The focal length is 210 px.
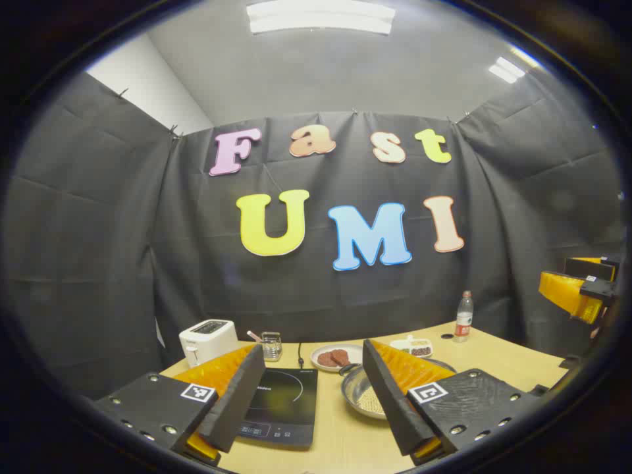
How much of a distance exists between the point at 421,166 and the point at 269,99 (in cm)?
221.4

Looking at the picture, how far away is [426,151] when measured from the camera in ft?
3.548

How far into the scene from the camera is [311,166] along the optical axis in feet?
3.482

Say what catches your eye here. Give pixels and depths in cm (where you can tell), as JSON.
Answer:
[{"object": "divided dish", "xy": [413, 347], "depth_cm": 64.0}, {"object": "small wire holder", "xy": [270, 345]}, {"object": "pot", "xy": [362, 395]}, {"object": "white toaster", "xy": [208, 340], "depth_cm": 51.9}, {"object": "black induction cooktop", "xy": [280, 404]}, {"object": "bottle", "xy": [464, 316], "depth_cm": 62.0}]

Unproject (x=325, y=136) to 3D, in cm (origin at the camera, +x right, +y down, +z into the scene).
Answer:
(5.7, -67.2, 111.2)

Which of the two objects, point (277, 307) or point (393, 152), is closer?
point (277, 307)

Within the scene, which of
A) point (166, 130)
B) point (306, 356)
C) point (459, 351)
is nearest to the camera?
point (459, 351)

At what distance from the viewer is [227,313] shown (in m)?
0.906

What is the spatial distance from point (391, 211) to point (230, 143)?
3.419ft

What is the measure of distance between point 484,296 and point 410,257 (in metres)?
0.552

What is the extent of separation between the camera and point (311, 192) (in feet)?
3.373

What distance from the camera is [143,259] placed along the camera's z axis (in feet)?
2.753

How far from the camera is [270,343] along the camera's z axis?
0.700 m

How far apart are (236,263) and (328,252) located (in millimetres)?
443

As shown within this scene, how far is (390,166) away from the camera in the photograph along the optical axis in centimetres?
106.0

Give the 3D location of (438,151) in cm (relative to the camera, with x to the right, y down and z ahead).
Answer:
(78.2, -63.0, 108.2)

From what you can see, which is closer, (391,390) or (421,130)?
(391,390)

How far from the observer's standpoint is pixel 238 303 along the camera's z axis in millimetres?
917
